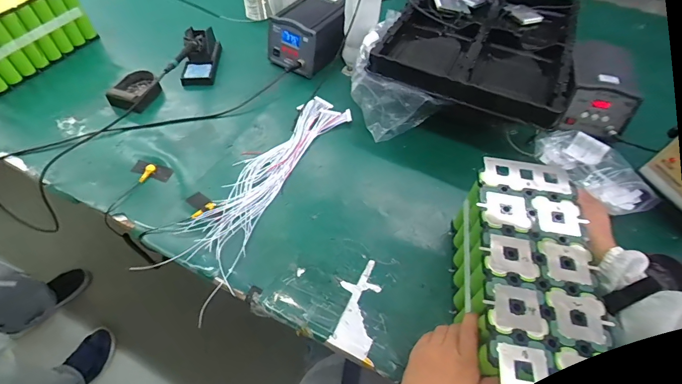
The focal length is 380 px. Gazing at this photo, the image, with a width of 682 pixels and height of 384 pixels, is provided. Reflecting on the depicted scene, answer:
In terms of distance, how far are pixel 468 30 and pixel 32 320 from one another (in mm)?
1413

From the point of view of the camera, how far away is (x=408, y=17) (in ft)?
2.546

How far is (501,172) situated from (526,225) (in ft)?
0.291

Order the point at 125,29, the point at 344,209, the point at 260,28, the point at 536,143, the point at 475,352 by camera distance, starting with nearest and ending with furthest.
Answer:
the point at 475,352 → the point at 344,209 → the point at 536,143 → the point at 260,28 → the point at 125,29

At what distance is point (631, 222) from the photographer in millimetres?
669

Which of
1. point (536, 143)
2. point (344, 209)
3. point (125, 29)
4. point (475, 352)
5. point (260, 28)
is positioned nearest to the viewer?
point (475, 352)

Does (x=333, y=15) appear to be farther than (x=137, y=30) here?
No

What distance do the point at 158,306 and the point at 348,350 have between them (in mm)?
781

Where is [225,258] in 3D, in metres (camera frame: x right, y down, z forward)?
(-0.181, 0.104, 0.598)

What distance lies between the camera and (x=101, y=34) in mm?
1022

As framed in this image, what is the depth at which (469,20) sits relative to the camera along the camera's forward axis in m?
0.839

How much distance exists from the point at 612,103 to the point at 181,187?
2.822 ft

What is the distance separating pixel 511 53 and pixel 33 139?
0.946 meters

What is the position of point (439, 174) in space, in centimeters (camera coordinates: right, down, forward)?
(18.7, -3.4, 72.2)

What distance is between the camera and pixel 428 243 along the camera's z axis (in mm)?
632

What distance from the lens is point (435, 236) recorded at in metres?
0.644

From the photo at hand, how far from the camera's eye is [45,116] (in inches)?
30.55

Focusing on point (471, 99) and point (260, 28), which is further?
point (260, 28)

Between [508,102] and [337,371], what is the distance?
0.548 metres

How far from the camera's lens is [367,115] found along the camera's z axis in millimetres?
773

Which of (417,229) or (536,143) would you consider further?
(536,143)

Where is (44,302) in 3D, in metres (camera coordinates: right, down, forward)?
(-0.886, 0.330, 1.137)

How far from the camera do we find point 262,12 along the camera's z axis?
3.184ft
